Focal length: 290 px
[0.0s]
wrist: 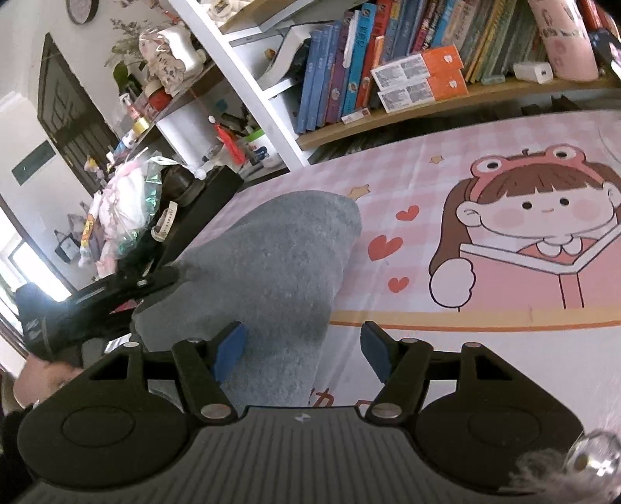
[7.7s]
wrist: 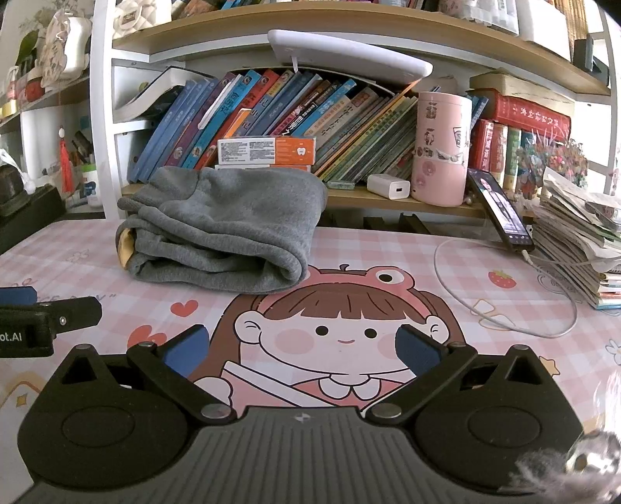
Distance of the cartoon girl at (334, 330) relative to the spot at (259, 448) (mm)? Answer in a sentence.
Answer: I'd say 172mm.
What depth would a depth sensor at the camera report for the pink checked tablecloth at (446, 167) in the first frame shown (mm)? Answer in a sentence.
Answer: It's about 289mm away.
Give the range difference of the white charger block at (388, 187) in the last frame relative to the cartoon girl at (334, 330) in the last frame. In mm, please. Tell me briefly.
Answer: Roughly 173mm farther from the camera.
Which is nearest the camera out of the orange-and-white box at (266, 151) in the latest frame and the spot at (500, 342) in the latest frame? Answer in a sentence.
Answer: Pretty sure it's the spot at (500, 342) in the latest frame.
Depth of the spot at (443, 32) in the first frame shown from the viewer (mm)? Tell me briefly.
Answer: 309mm or so.
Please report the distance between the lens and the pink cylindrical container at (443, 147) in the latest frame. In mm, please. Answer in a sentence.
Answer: It's roughly 337mm from the lens.
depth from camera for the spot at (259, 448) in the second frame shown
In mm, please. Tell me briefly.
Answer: Maybe 45mm.
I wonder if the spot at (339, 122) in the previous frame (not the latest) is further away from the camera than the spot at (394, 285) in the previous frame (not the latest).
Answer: yes
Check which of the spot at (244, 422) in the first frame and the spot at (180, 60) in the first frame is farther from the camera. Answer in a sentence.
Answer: The more distant is the spot at (180, 60) in the first frame.
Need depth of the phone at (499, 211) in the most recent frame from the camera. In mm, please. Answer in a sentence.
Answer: It's about 345mm away.
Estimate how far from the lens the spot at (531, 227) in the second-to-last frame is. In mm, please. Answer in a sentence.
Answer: The spot at (531, 227) in the second-to-last frame sits about 168mm away.
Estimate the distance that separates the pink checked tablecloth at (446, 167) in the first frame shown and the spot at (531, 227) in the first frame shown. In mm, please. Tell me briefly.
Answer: roughly 145mm
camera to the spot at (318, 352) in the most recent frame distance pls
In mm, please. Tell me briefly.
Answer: Maybe 193mm.
